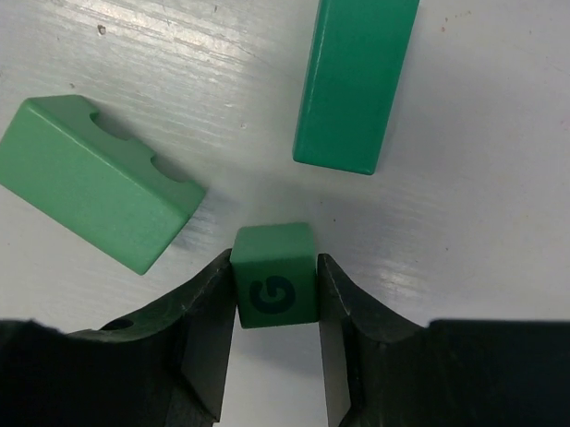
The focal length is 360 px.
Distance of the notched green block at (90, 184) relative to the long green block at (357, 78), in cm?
~9.2 cm
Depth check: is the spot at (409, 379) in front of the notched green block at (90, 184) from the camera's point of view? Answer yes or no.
yes
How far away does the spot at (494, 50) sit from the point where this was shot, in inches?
~5.1 in
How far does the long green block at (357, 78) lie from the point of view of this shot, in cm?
~11.8 cm
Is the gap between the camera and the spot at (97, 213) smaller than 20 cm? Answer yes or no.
yes
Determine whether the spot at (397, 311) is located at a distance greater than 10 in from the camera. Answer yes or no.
no
